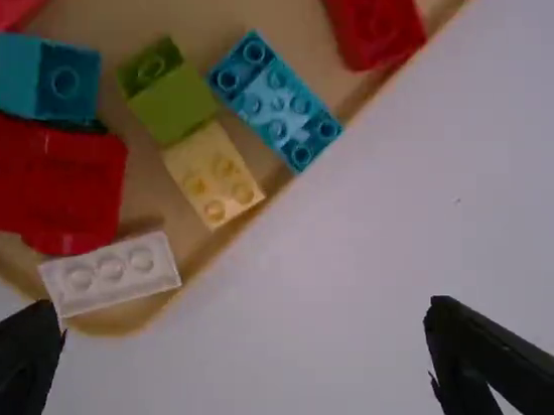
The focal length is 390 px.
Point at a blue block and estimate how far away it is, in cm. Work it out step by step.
Pixel: (275, 102)
Edges: (226, 53), (321, 152)
Size in the image = sqrt((321 - 226)^2 + (152 - 53)^2) = 137 px
True size: about 6.3 cm
Distance = focal length * true size / size in the image = 390 * 6.3 / 137 = 17.9 cm
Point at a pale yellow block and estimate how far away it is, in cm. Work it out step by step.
Pixel: (213, 174)
Edges: (188, 137), (237, 216)
Size in the image = sqrt((237 - 188)^2 + (216 - 137)^2) = 93 px
True size: about 4.4 cm
Distance = focal length * true size / size in the image = 390 * 4.4 / 93 = 18.5 cm
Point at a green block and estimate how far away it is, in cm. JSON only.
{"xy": [169, 98], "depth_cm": 16.7}
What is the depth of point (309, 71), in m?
0.196
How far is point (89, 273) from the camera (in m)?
0.194
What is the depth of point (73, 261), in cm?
19.2
